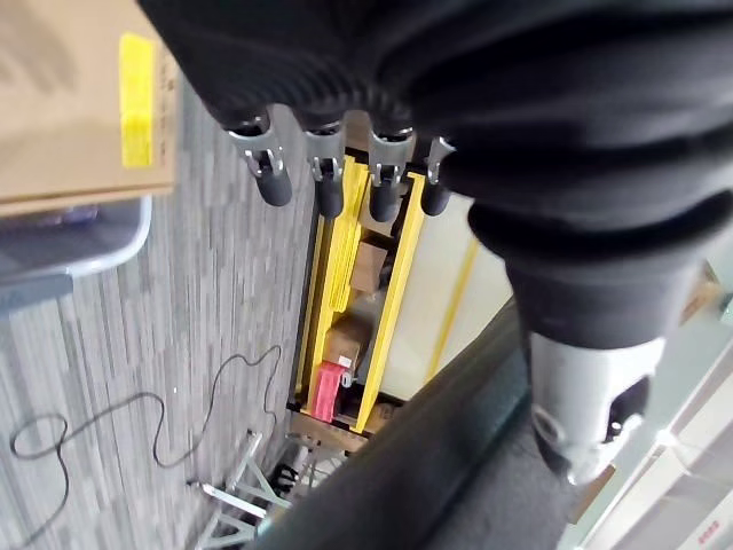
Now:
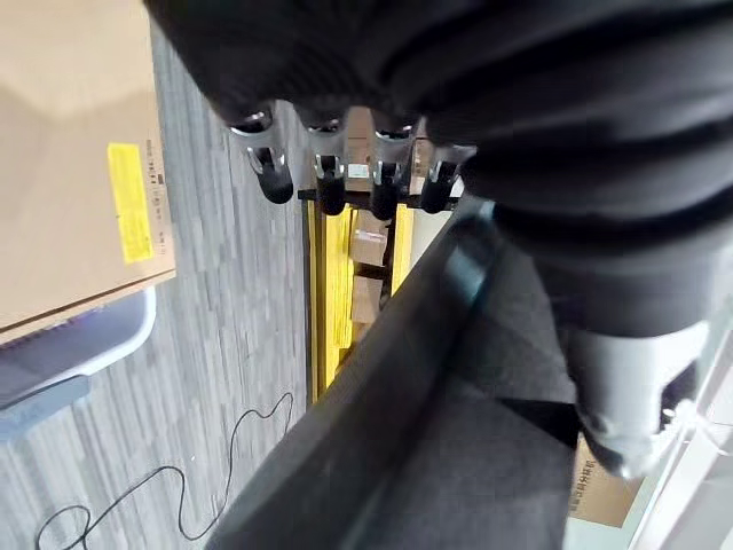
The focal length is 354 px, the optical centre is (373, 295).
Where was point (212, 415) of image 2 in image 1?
[199, 353]
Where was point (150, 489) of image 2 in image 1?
[129, 413]
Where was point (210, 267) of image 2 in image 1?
[216, 204]
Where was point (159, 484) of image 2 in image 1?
[139, 409]
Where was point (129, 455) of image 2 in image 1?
[113, 376]
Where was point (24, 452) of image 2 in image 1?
[9, 353]
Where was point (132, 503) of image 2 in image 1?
[110, 422]
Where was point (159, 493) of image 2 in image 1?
[138, 418]
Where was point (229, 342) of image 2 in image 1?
[226, 285]
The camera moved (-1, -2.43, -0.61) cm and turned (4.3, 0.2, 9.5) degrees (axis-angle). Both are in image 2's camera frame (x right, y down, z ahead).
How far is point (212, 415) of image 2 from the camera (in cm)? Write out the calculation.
Same point in image 1: (199, 353)
Lens distortion: small
Without the rotation = (199, 353) rotated by (-4.3, -0.2, -9.5) degrees = (209, 409)
Disparity in y = 409 − 415 = -6 px, too small to triangulate
Estimated depth ≈ 139.7 cm
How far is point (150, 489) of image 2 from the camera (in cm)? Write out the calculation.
Same point in image 1: (129, 413)
Lens distortion: small
Without the rotation = (129, 413) rotated by (-4.3, -0.2, -9.5) degrees = (145, 484)
Disparity in x = 145 − 150 = -5 px, too small to triangulate
Estimated depth ≈ 113.4 cm
